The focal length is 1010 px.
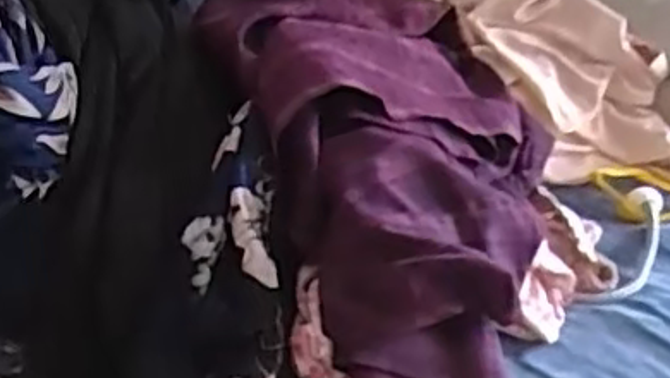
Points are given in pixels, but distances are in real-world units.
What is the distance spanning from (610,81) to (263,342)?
0.492 meters

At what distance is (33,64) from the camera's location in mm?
580

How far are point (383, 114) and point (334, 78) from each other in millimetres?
40

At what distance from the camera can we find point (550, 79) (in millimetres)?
891

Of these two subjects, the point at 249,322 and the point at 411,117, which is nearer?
the point at 249,322

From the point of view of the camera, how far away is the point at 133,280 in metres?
0.555

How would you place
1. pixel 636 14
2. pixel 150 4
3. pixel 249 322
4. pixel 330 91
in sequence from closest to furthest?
1. pixel 249 322
2. pixel 330 91
3. pixel 150 4
4. pixel 636 14

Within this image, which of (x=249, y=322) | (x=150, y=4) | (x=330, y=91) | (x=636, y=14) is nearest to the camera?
(x=249, y=322)

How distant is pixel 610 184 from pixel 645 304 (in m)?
0.159

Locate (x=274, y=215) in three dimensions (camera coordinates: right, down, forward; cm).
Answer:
(-3.6, 1.6, 59.9)

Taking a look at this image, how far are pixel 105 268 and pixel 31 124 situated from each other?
0.090m

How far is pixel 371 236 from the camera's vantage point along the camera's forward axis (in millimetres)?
542

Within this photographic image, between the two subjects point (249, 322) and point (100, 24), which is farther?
point (100, 24)

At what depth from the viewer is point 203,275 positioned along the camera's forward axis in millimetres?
548

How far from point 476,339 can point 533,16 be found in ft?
1.551

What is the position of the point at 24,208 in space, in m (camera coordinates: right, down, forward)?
(-0.178, 0.011, 0.576)

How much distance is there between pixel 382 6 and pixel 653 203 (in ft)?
0.888

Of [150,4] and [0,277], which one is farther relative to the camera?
[150,4]

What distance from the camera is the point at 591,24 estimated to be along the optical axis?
92.5 centimetres

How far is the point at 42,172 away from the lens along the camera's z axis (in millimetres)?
571

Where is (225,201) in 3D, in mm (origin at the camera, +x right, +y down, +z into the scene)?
(-62, 7, 575)

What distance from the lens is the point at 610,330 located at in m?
0.696

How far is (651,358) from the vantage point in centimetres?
67.7
